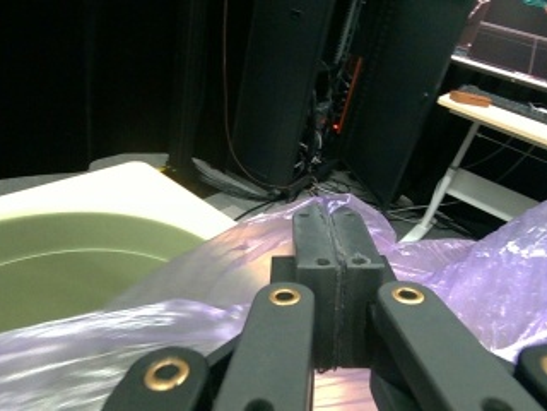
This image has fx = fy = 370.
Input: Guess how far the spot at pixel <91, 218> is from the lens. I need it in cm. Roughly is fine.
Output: Around 25 cm
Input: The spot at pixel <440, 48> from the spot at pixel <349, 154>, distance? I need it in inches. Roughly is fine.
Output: Around 30 in
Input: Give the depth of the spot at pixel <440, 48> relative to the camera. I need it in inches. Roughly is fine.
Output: Around 58 in
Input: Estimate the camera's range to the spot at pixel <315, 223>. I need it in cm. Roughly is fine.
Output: Around 10 cm
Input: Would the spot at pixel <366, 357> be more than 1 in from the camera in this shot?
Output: Yes
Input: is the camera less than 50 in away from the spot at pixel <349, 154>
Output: No
